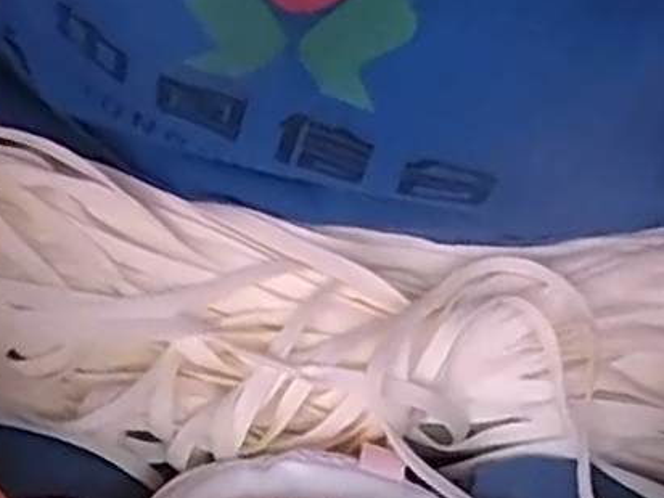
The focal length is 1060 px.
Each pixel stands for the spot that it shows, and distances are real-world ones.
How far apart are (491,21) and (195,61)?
8.8 cm

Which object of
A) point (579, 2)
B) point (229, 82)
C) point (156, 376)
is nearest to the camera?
point (579, 2)

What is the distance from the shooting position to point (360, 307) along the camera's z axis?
1.256 ft

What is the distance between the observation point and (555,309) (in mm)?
380

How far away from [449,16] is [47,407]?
0.617 feet

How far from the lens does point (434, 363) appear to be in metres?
0.363

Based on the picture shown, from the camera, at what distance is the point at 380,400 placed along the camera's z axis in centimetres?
34.5

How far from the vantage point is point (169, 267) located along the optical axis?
371mm

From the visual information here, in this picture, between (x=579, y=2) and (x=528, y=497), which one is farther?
(x=528, y=497)

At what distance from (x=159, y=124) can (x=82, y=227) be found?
4.8 centimetres

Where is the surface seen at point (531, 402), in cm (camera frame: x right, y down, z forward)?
(7.0, 5.4, 37.4)

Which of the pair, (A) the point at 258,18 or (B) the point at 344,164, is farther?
(B) the point at 344,164

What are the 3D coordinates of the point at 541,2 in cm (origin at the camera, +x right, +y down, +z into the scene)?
(5.7, -6.7, 29.5)

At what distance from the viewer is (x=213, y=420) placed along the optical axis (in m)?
0.358

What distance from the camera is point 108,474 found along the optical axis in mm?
356

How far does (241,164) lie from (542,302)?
0.389 ft

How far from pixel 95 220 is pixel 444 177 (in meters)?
0.123

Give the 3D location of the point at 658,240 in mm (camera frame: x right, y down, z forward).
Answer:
(122, -3, 402)

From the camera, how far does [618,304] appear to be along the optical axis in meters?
0.382

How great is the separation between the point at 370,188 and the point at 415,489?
99 millimetres

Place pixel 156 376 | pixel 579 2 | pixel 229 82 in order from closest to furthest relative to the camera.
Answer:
pixel 579 2 → pixel 229 82 → pixel 156 376

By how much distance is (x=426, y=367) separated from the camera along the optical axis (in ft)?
1.189

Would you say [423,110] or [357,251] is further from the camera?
[357,251]
